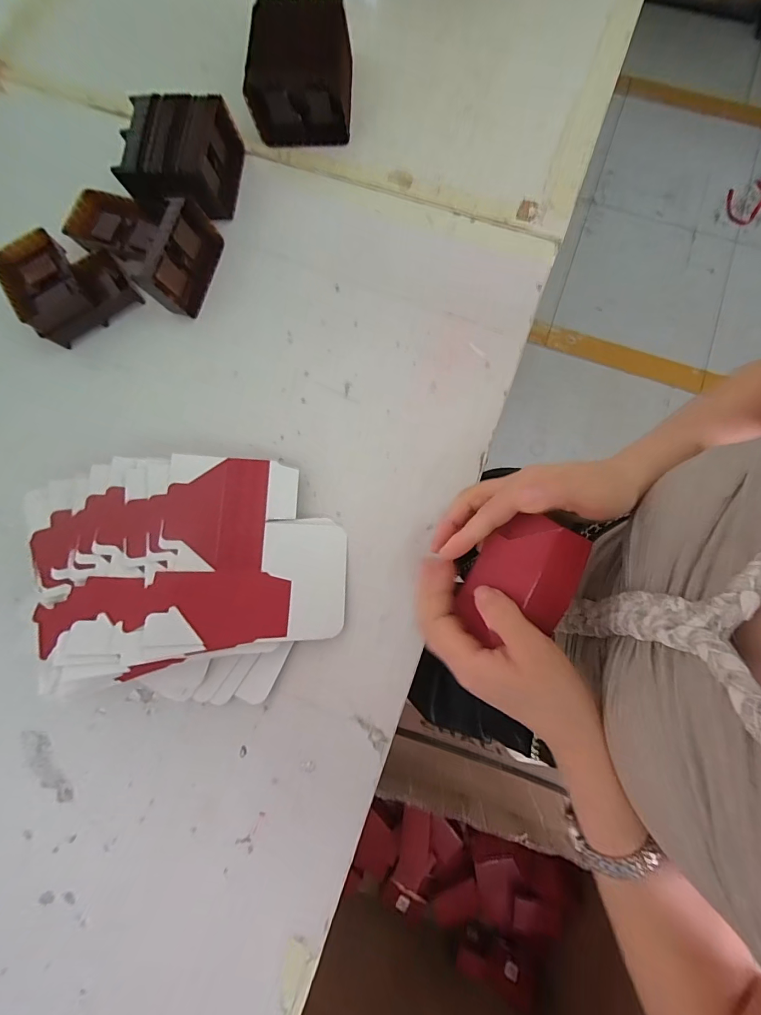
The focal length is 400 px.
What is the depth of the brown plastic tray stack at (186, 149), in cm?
40.7
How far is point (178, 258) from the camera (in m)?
0.373
